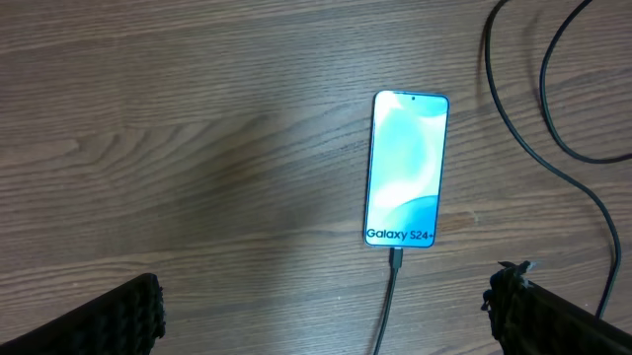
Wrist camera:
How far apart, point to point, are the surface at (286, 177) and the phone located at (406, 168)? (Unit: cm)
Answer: 12.2
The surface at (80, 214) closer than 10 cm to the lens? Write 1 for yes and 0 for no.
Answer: 0
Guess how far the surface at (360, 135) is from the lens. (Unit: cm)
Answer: 32.7
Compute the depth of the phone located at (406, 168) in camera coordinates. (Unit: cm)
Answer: 32.6
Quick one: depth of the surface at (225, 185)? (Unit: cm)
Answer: 32.4
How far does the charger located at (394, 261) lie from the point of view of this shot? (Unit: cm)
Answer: 34.0
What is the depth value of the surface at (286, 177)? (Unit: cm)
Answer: 32.7
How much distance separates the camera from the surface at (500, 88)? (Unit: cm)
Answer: 33.0
